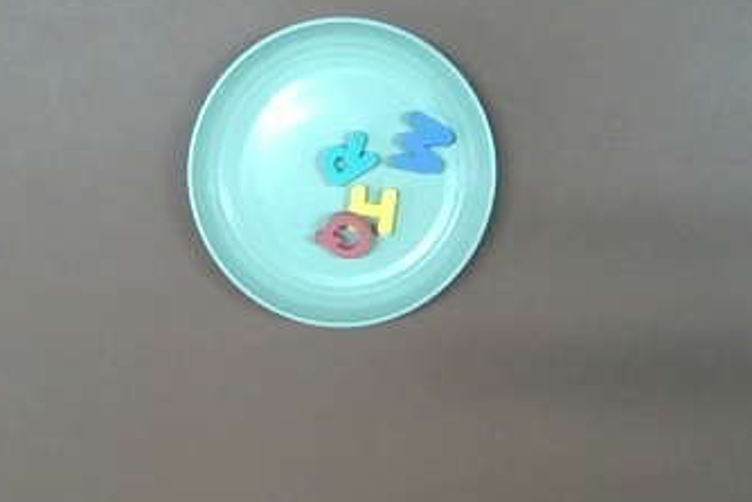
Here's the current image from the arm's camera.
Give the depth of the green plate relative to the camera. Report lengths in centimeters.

roughly 58.8 cm

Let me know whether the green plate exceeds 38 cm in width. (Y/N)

N

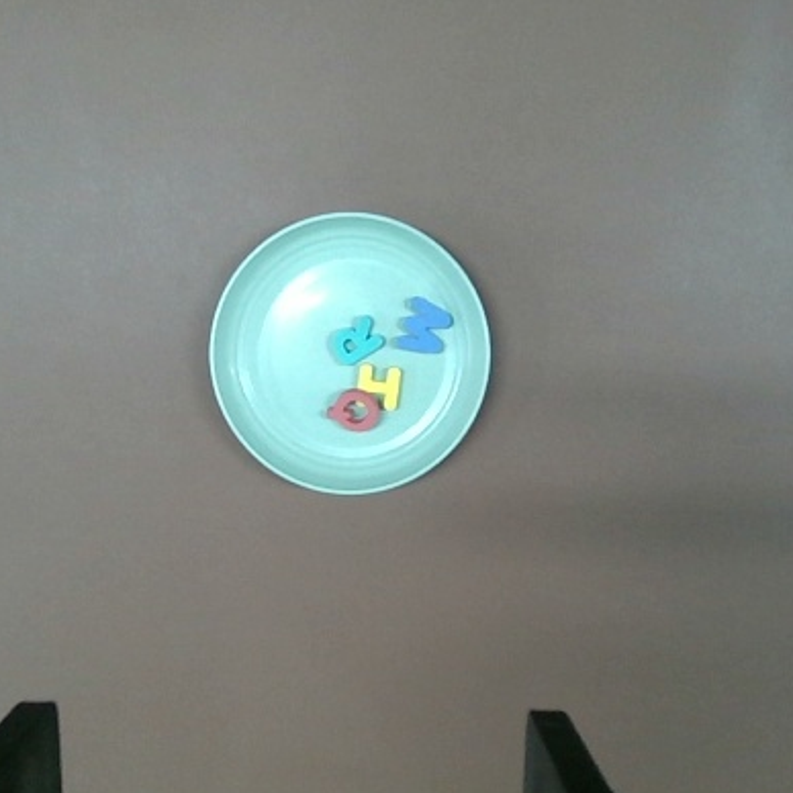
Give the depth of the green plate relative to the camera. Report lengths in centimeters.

roughly 56.8 cm

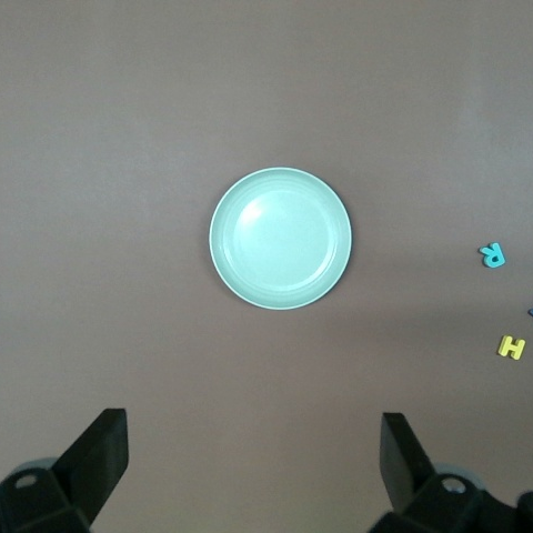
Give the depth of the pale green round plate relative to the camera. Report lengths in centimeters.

roughly 62.4 cm

